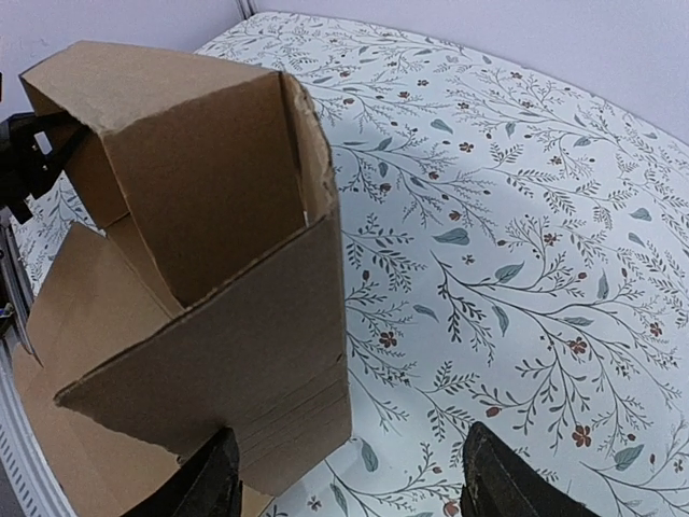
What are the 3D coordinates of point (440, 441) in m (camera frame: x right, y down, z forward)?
(0.070, 0.136, 0.242)

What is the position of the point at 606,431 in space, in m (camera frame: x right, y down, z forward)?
(0.208, 0.139, 0.218)

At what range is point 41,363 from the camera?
29.8 cm

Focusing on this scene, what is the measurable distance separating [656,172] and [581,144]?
109 millimetres

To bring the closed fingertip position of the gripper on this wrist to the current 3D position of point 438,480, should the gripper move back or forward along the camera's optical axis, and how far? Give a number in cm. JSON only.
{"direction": "forward", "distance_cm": 13.4}

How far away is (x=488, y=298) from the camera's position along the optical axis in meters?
0.295

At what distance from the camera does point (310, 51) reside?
0.559 metres

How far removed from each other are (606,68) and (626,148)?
0.126 meters

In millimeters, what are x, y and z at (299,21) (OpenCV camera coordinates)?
(-94, -481, 643)

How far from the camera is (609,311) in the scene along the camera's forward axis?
0.879 ft

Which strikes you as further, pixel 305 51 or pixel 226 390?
pixel 305 51

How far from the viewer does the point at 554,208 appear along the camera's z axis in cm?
33.1

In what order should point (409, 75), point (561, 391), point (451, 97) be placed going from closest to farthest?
1. point (561, 391)
2. point (451, 97)
3. point (409, 75)

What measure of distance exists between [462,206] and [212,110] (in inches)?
12.20

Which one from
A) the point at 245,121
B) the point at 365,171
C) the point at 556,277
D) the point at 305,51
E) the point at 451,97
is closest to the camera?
the point at 245,121

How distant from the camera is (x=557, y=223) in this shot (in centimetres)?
32.2

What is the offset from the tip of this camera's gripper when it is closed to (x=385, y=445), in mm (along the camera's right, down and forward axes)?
(28, 87, 154)

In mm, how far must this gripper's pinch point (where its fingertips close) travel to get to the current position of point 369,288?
226

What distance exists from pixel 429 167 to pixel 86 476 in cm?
47.0

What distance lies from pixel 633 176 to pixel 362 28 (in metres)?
0.510

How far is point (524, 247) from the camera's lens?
0.315 m

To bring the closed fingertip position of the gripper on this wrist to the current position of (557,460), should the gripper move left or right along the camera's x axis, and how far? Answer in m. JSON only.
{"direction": "right", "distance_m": 0.159}

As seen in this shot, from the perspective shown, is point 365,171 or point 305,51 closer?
point 365,171

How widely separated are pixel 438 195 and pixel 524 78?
0.277 m

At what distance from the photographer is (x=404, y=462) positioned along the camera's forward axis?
238 mm

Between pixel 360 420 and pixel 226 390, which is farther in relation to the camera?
pixel 360 420

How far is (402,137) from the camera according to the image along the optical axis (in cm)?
41.0
